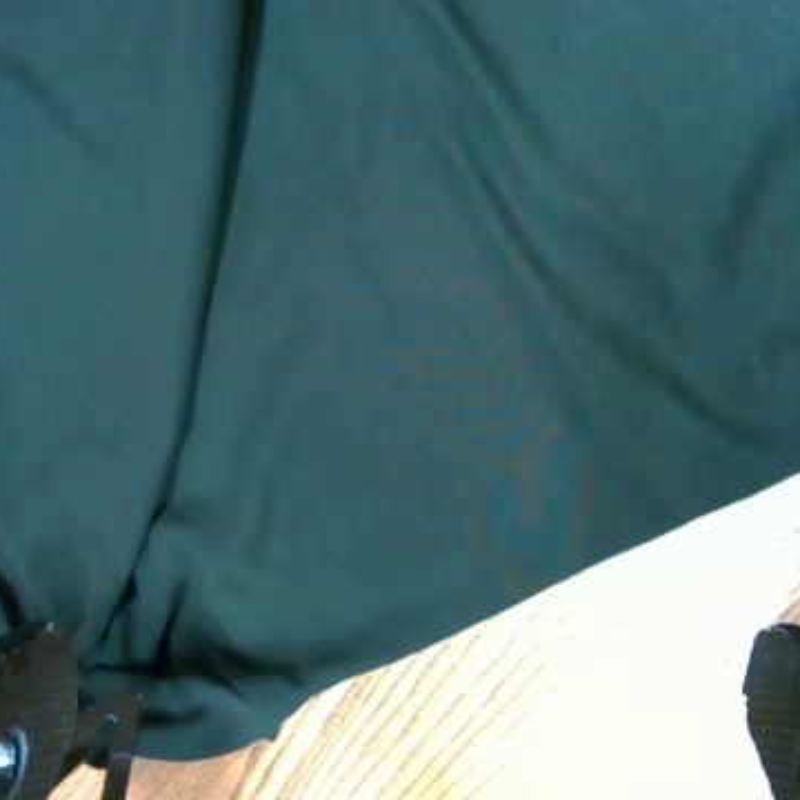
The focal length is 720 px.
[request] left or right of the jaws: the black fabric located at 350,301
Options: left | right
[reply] left
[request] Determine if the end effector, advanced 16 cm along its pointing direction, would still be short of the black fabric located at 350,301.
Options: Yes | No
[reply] Yes
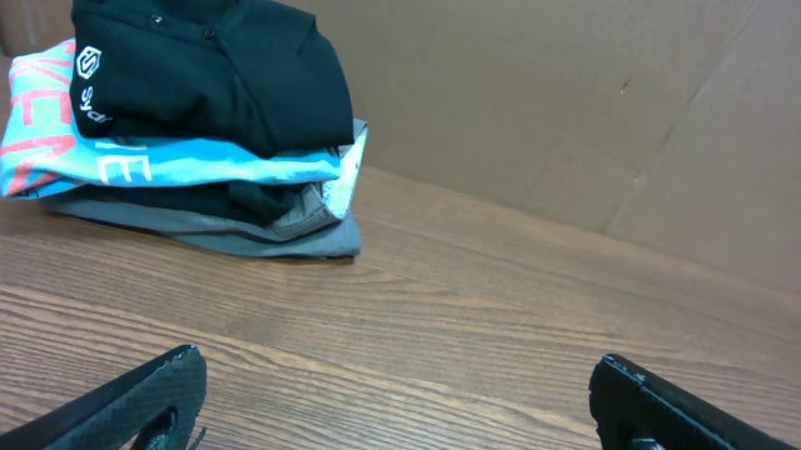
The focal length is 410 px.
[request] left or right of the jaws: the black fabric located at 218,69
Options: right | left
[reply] left
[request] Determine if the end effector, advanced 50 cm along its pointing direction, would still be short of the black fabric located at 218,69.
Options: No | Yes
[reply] No
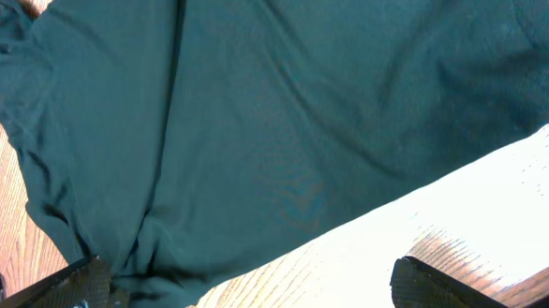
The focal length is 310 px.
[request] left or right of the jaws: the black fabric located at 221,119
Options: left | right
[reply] left
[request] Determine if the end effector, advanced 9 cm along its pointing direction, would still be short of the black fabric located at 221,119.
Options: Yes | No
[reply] Yes
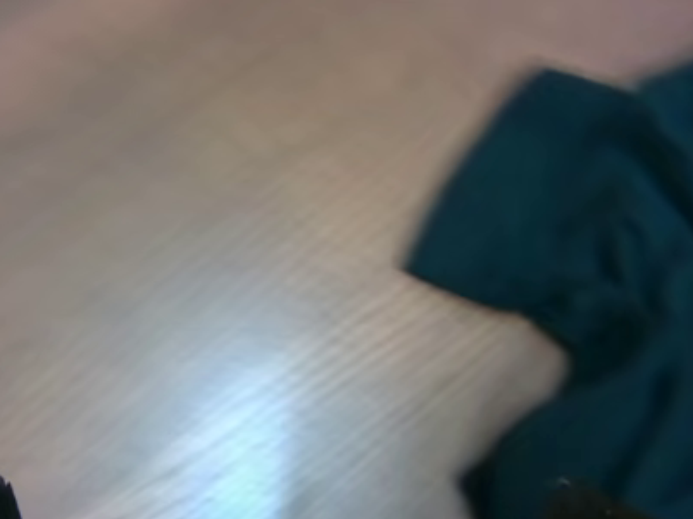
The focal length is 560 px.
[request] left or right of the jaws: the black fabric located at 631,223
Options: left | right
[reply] right
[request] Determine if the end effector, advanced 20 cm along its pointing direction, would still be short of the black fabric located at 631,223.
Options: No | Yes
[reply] Yes
